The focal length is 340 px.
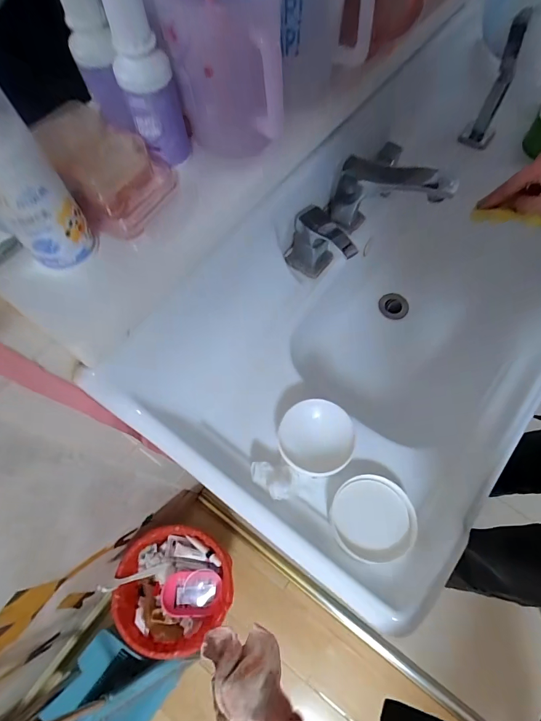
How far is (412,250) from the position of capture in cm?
70.0

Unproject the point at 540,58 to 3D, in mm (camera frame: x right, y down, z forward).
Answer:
(471, -511, 666)

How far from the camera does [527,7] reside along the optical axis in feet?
1.97

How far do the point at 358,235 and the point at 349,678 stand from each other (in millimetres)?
1195

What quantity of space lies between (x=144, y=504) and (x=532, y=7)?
1.19 meters

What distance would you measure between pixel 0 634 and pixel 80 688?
1.331 ft

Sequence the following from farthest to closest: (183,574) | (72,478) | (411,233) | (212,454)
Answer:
(183,574) → (411,233) → (72,478) → (212,454)

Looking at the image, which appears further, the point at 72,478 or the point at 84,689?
the point at 84,689

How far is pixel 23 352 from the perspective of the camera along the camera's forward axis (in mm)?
341

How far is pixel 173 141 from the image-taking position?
0.29 m

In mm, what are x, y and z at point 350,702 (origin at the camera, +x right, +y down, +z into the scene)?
(230, 985, 838)

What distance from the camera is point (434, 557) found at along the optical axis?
0.36 m

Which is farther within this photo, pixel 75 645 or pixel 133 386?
pixel 75 645

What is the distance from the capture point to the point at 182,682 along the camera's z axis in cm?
89.2

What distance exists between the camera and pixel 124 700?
79.5 centimetres

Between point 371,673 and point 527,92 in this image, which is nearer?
point 527,92

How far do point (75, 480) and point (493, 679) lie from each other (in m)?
1.14

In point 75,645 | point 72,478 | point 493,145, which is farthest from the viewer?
point 75,645

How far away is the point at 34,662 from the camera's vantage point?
777mm

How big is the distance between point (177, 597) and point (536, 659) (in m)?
0.94

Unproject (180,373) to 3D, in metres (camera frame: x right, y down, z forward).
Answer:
(-0.133, 0.027, 0.519)

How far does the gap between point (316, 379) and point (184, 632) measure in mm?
709

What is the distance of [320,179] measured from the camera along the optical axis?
56.9 centimetres
